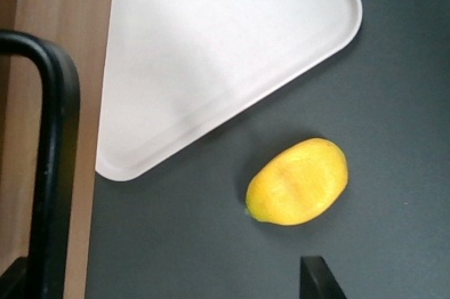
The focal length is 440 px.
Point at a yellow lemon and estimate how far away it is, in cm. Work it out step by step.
Position in the image: (304, 180)
Opposite edges: (262, 220), (336, 146)
Size in the image = √((336 − 262)² + (220 − 146)²) = 105 px
Actual size ≈ 8.0 cm
Depth = focal length × actual size ÷ size in the image = 440 × 8.0 ÷ 105 = 33.5 cm
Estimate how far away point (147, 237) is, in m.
0.395
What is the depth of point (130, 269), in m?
0.399
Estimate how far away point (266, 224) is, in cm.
37.2
